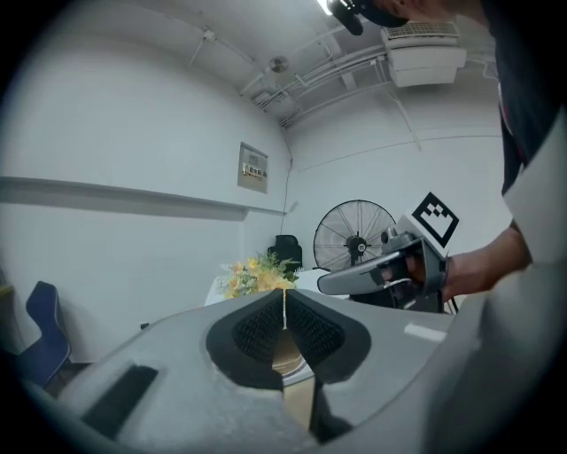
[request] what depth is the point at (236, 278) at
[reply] I'd say 0.9 feet.
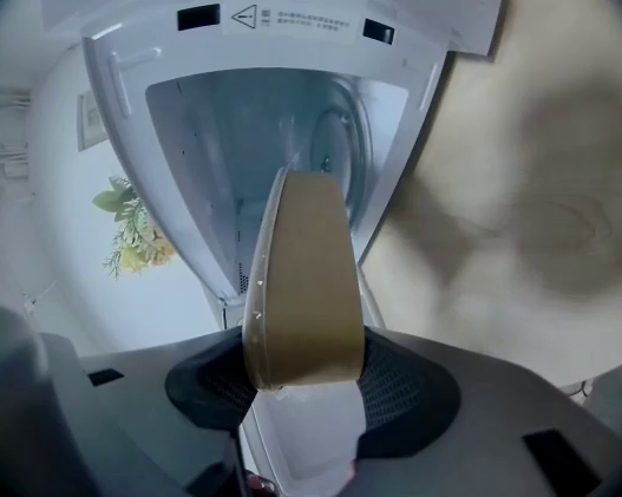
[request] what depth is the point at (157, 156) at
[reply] I'd say 0.3 feet.
